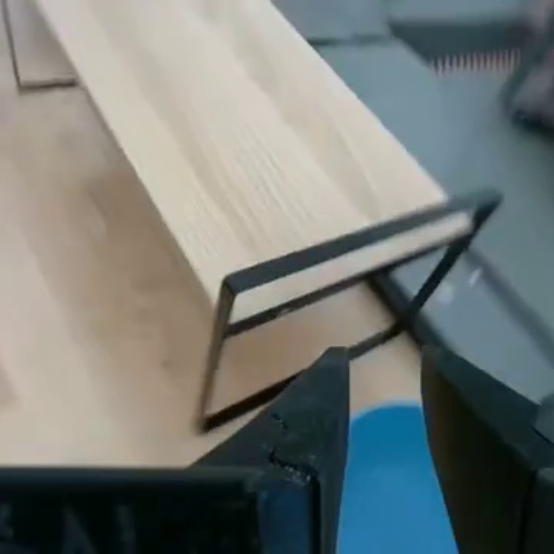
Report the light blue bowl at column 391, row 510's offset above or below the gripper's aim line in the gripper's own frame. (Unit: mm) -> down by 223 mm
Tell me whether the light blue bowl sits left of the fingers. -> no
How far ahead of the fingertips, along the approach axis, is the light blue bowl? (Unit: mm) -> 179 mm
